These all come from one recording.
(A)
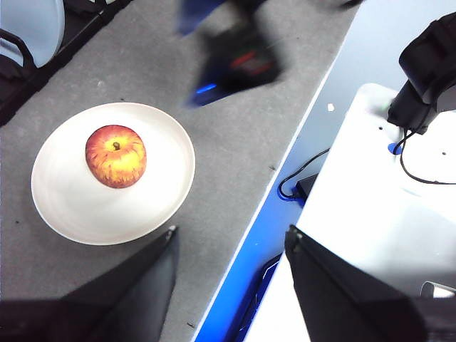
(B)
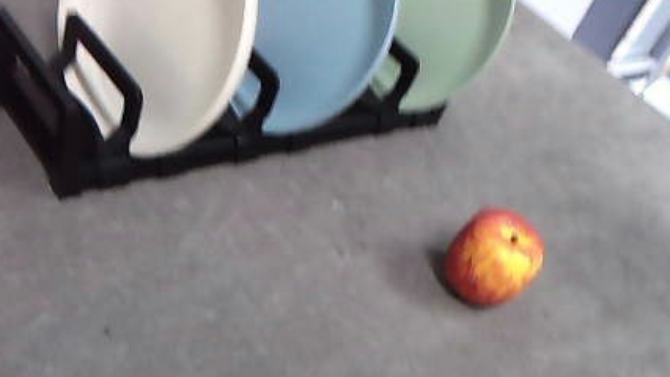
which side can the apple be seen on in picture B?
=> right
